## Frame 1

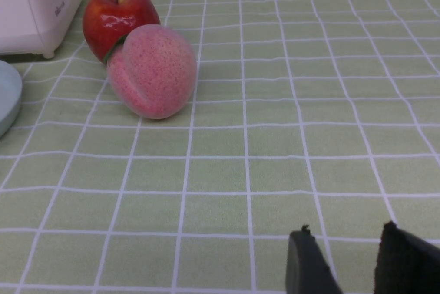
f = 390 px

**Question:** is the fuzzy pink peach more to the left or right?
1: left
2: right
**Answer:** 1

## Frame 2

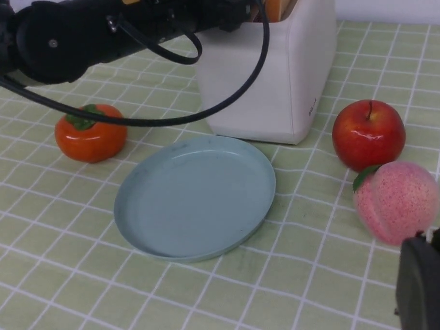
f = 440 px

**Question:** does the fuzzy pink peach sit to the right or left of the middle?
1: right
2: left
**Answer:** 1

